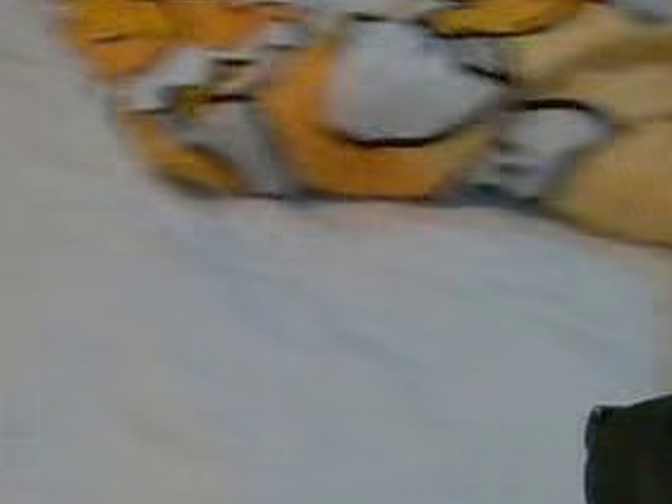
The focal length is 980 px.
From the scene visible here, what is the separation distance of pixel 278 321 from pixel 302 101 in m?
0.141

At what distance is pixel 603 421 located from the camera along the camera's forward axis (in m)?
0.105

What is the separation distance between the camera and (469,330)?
0.472m

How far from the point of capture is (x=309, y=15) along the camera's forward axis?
734 millimetres

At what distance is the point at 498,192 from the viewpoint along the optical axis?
54.9 cm

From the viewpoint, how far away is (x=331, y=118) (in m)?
0.553

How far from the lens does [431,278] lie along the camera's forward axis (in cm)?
50.5

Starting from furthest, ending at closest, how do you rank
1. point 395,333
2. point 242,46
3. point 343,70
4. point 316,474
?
point 242,46 → point 343,70 → point 395,333 → point 316,474

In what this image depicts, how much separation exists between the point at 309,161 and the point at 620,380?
0.688ft

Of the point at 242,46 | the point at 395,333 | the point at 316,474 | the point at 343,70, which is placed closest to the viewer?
the point at 316,474

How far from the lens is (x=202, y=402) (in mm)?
433

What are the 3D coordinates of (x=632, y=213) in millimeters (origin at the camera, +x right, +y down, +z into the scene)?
(145, -17, 516)

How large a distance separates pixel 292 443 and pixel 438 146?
19.6 cm

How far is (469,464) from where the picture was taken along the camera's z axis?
1.334 feet

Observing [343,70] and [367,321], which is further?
[343,70]

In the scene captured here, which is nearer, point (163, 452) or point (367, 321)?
point (163, 452)

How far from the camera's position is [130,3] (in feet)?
2.625

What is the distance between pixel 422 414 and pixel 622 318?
0.114 m

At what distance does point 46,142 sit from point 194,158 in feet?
0.393

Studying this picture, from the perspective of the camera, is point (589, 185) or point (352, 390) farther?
point (589, 185)

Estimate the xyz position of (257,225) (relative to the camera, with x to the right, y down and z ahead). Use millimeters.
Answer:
(-44, -14, 547)

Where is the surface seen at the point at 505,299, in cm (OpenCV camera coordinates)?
(8.1, 2.4, 49.0)

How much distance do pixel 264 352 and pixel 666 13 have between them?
0.906ft
